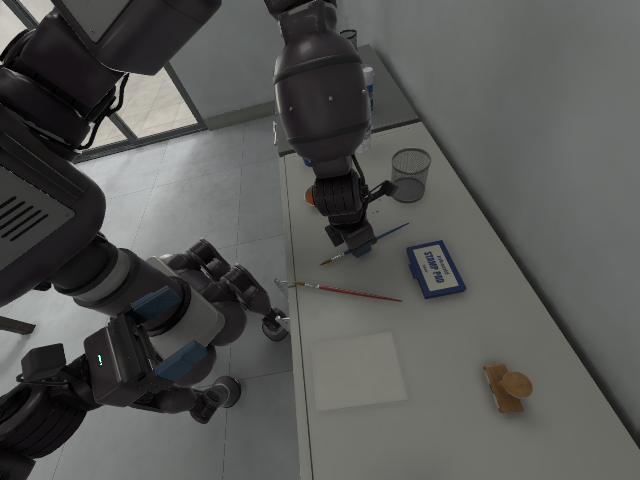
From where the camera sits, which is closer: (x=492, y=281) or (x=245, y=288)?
(x=492, y=281)

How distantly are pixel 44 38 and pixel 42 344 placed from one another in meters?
1.981

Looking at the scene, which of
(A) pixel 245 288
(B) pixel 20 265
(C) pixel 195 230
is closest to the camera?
(B) pixel 20 265

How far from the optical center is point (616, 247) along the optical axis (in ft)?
1.055

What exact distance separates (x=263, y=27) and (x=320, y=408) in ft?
8.149

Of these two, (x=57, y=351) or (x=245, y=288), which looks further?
(x=245, y=288)

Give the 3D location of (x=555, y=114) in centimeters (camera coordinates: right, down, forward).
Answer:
(33.1, -17.6, 36.3)

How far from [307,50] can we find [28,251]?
0.517 meters

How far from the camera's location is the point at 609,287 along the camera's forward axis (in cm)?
34.1

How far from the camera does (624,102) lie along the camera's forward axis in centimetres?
28.1

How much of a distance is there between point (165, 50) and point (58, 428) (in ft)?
1.661

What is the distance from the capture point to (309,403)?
16.88 inches

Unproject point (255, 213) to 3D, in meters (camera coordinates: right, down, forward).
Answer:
(-0.453, -0.186, 1.818)

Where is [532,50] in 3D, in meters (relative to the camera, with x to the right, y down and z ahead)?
(0.310, -0.276, 0.377)

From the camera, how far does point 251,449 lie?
1068 mm

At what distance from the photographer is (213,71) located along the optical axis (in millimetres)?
2160

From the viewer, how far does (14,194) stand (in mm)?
352

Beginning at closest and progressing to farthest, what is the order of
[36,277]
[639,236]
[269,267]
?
[639,236], [36,277], [269,267]

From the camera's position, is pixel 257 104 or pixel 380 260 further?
pixel 257 104

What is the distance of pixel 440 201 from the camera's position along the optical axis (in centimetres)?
60.6

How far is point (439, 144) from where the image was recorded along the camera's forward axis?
0.731 meters

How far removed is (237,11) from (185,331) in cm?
223.5

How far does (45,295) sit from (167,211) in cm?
93.6
